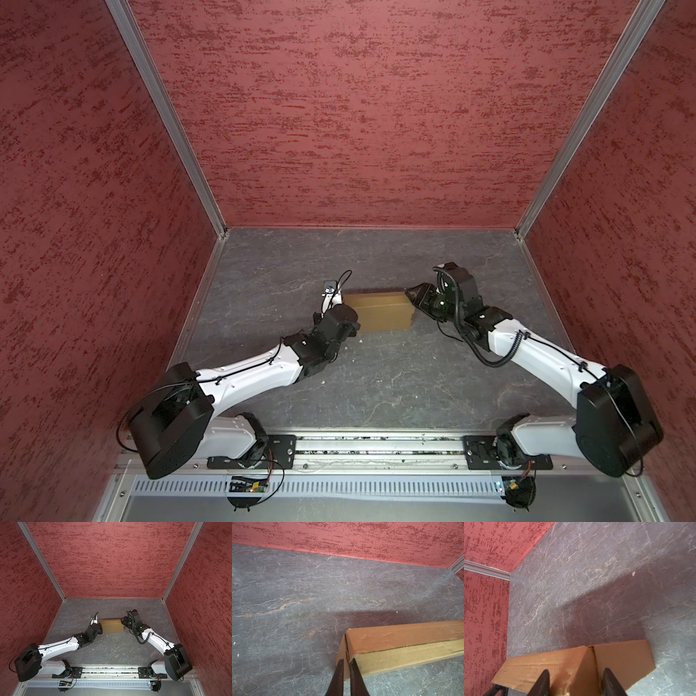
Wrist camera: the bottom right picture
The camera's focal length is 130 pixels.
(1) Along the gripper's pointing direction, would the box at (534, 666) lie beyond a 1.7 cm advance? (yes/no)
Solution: yes
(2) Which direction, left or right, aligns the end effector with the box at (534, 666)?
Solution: left
